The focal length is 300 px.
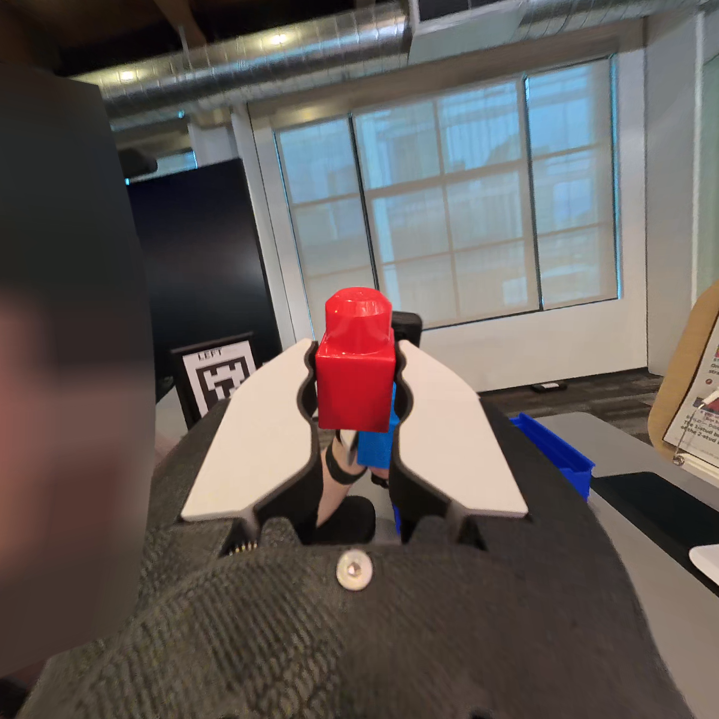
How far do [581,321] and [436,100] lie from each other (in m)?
2.431

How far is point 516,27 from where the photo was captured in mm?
1936

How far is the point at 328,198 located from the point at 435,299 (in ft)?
4.631

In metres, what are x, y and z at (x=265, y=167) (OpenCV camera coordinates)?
(-0.859, -1.750, 2.751)

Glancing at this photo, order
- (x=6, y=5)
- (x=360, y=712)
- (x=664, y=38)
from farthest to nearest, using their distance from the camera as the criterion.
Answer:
(x=664, y=38) > (x=6, y=5) > (x=360, y=712)

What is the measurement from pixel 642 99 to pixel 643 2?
2.786 feet

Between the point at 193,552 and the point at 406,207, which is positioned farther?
the point at 406,207

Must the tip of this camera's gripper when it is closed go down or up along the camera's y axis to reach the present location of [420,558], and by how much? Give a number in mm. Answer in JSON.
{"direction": "down", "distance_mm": 41}

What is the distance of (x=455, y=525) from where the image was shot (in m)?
0.064

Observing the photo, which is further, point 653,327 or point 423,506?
point 653,327

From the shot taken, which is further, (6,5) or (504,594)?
(6,5)

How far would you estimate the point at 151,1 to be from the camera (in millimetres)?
2070

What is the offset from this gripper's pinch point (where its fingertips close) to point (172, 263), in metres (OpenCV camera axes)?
(-0.920, -0.465, 1.341)

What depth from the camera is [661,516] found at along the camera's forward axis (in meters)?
0.441

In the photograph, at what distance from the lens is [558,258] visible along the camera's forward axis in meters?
2.869

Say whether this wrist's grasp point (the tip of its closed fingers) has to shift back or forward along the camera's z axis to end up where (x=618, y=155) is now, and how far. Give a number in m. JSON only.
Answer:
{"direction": "forward", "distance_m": 2.491}

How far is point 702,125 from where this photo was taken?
231.5 centimetres

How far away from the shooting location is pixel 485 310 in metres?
2.988

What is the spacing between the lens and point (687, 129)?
7.433 feet

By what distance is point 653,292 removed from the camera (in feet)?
8.987

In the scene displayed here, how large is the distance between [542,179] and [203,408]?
3.344 m

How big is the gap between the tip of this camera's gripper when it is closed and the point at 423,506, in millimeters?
87

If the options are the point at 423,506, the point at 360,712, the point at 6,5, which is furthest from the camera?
the point at 6,5

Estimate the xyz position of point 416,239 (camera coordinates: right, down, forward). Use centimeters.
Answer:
(54.7, -115.7, 290.8)

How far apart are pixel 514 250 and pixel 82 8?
3.688 m

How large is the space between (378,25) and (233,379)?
7.977 feet

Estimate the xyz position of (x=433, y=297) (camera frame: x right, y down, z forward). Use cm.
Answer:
(73.8, -61.2, 299.6)
